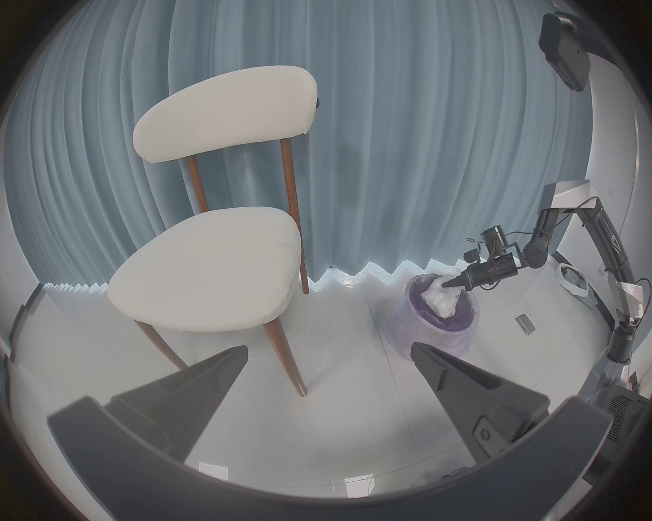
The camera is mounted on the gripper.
Query: What is the distance between the camera and the spot at (371,258)?
Result: approximately 868 millimeters
Query: How far does the spot at (357,143) lie from the point of view of this shot?
Result: approximately 494 millimeters
Query: Estimate depth: the spot at (210,206).
Result: approximately 543 millimeters
Query: Quick check: how far is the spot at (210,206) from the spot at (296,297)?
Result: approximately 534 millimeters
Query: Estimate depth: the spot at (403,382).
Result: approximately 501 millimeters
Query: Farther one, the spot at (400,135) or the spot at (296,297)?
Result: the spot at (296,297)
Query: Please report the distance between the lens and the spot at (289,194).
Result: approximately 491 millimeters
Query: distance from the spot at (403,382) to the spot at (357,143)?
Result: approximately 813 millimeters
